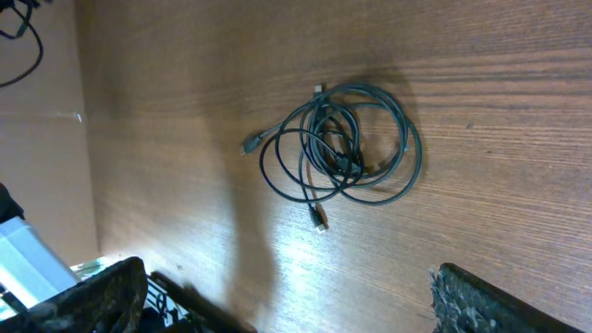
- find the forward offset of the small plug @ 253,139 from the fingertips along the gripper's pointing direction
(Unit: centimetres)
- Around 28.2 centimetres.
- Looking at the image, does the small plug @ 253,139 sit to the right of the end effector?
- No.
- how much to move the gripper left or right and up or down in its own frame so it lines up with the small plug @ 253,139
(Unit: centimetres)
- Left: 5.1 centimetres; down: 5.4 centimetres.
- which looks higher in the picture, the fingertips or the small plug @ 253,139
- The small plug @ 253,139.
